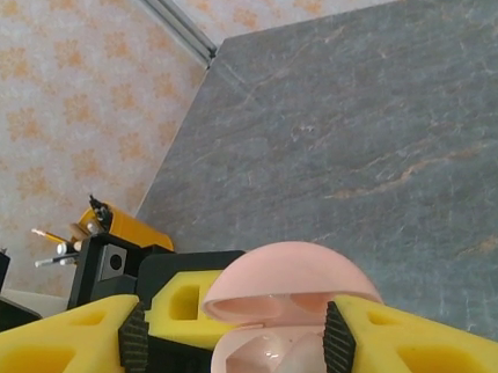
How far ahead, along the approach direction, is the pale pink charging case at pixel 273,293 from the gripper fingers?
About 1.5 cm along the axis.

